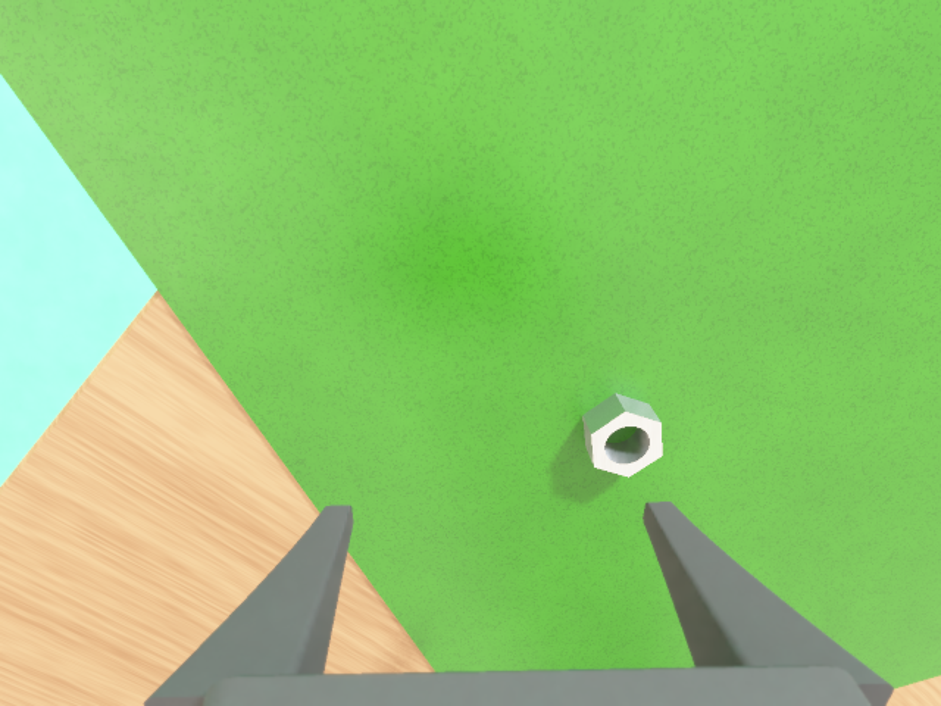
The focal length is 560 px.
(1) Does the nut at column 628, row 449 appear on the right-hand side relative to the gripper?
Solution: yes
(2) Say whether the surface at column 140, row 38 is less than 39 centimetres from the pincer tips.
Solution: yes
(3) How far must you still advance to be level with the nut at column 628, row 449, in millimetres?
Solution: 69 millimetres
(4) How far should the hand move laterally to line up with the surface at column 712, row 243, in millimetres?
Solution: right: 76 millimetres
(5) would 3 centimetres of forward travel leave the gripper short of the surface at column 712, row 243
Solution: yes
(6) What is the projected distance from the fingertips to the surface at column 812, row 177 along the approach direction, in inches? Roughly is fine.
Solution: 3 inches
